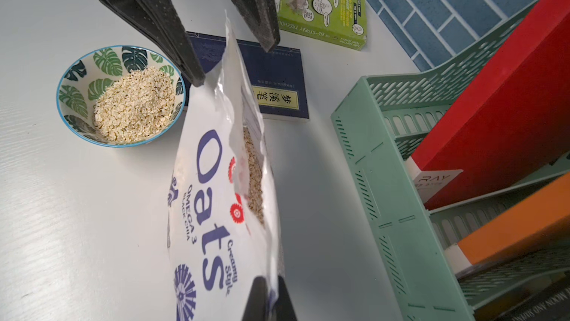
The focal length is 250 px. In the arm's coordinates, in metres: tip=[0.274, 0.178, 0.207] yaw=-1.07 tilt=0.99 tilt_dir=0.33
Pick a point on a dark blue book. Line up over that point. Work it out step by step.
Dark blue book: at (275, 69)
Where the gripper would land: (215, 288)
Gap right in the image: about 0.066 m
Gap up in the image: about 0.292 m
Image right, in the arm's axes = (cos(yaw), sin(yaw)) = (cos(-1.07), sin(-1.07)) = (0.480, -0.877)
Image up, in the arm's axes = (-sin(yaw), cos(yaw)) = (0.877, 0.480)
Move = gap right * image right + gap up * image up = 0.066 * (0.480, -0.877) + 0.292 * (0.877, 0.480) = (0.288, 0.082) m
Goal = tip + move = (0.274, 0.178) + (0.288, 0.082) = (0.562, 0.260) m
Distance to move = sqrt(0.288^2 + 0.082^2) = 0.299 m
Lined up already (within 0.02 m)? 0.299 >= 0.02, so no
